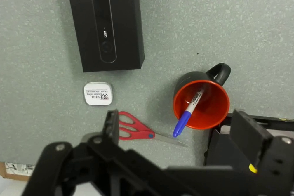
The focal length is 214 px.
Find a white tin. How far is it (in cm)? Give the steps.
Position in the image: (98, 94)
Opposite edges: (84, 94), (112, 94)
Apparent span = 112 − 84 = 28 px
True span ≈ 6.3 cm
Distance = focal length × true span ÷ apparent span = 214 × 6.3 ÷ 28 = 48.1 cm
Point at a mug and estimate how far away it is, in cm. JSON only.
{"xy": [213, 112], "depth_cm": 38.3}
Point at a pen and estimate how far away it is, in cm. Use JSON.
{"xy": [187, 111], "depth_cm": 36.5}
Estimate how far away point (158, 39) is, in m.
0.411
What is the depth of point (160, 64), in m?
0.428
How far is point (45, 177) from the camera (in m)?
0.089
